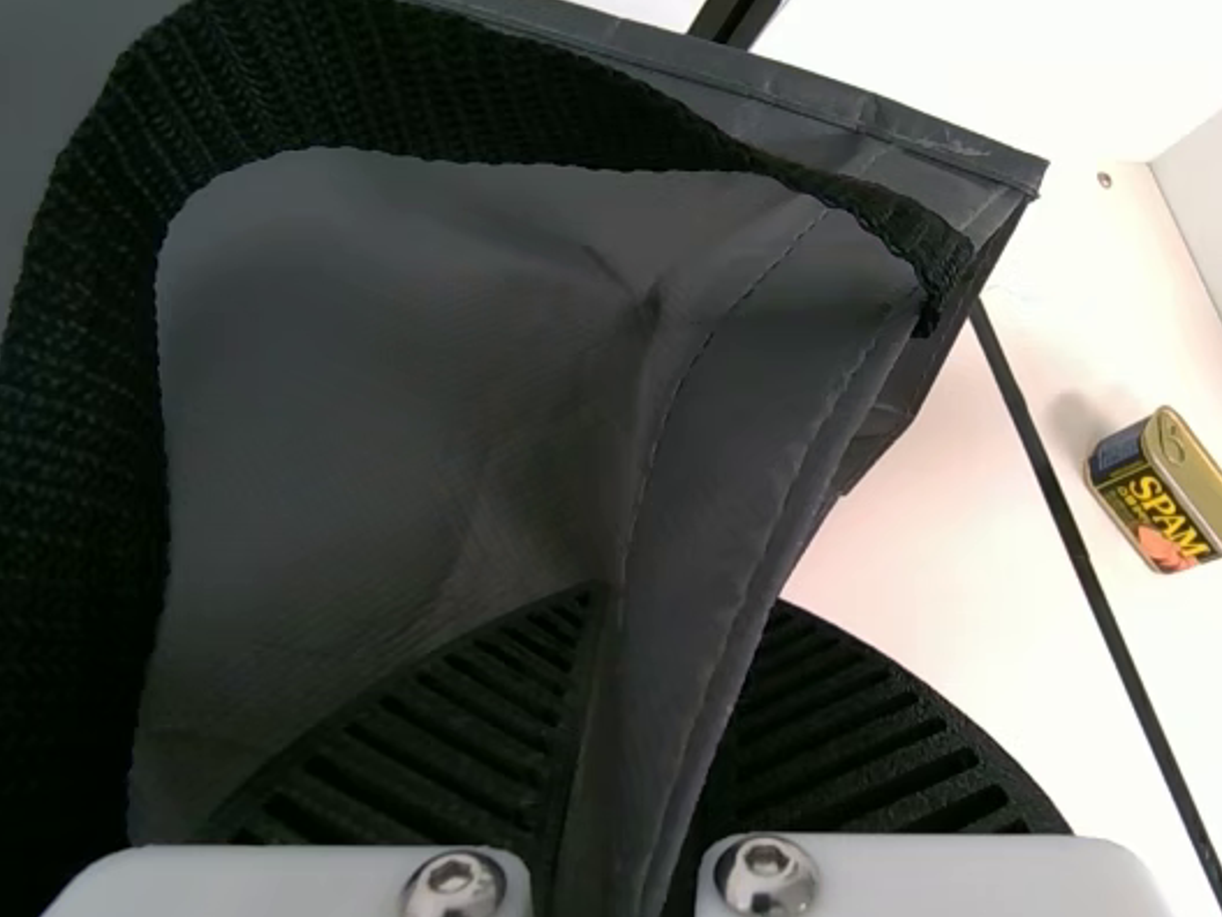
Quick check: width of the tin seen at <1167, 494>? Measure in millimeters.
roughly 96 mm
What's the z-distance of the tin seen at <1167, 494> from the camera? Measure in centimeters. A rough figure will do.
The depth is 53 cm.
